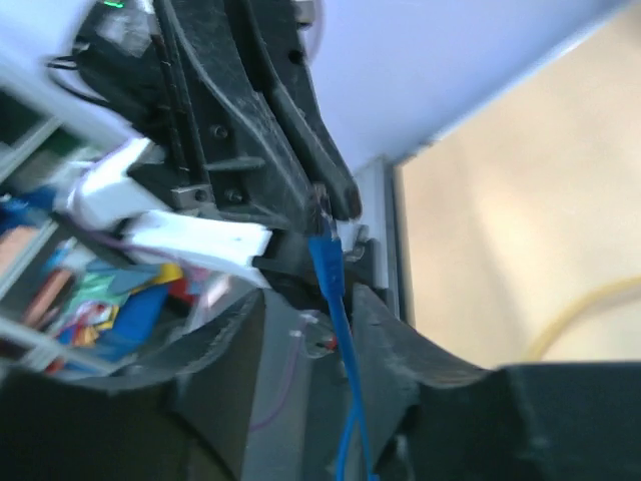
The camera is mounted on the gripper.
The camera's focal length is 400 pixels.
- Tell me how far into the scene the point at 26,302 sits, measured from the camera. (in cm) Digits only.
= 112.2
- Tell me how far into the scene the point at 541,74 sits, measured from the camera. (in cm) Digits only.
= 47.8
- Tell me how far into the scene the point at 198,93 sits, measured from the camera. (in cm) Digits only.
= 17.4
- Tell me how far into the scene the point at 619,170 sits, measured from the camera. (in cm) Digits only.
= 33.4
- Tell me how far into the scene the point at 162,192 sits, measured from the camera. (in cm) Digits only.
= 34.0
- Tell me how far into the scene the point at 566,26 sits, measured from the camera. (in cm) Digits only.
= 51.2
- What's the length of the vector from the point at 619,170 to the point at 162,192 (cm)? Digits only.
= 39.2
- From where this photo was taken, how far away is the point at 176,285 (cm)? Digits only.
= 130.6
